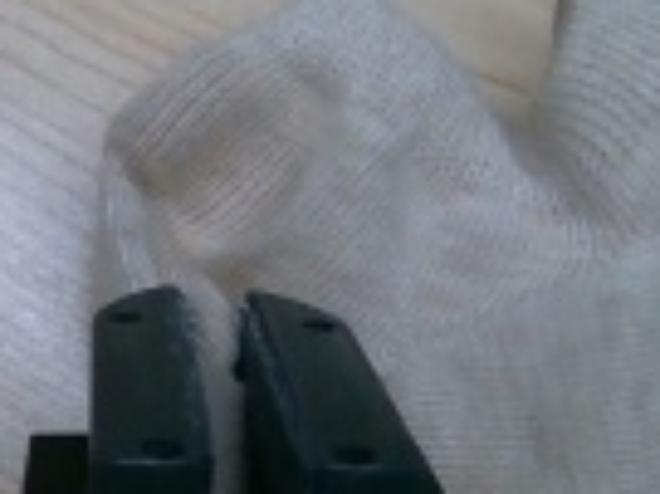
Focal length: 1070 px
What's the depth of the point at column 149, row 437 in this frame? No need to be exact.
about 0.08 m
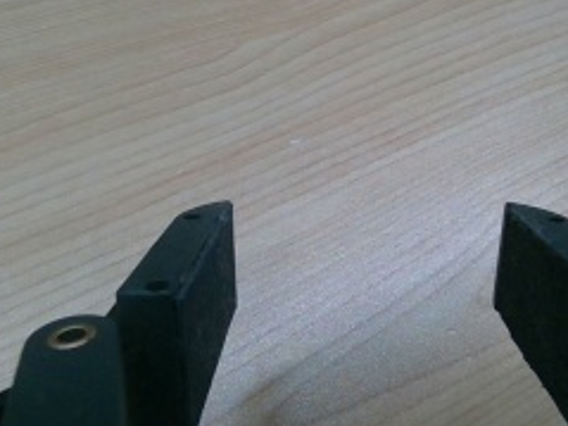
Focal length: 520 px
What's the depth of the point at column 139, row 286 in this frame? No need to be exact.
about 0.07 m
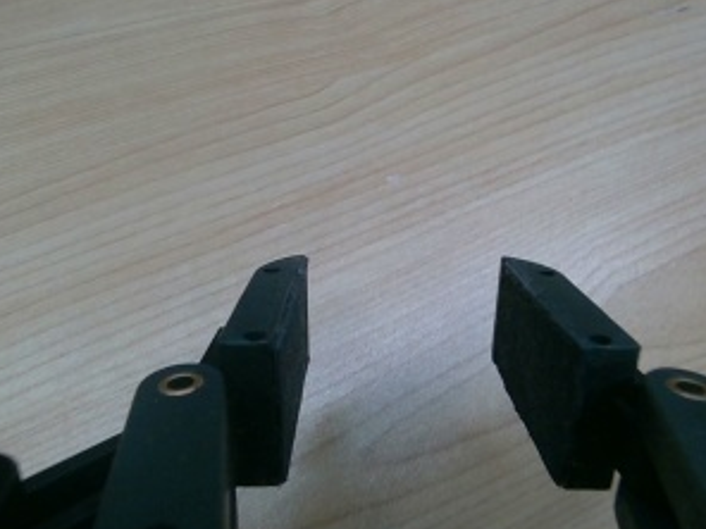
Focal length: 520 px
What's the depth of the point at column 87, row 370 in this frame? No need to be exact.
about 0.13 m
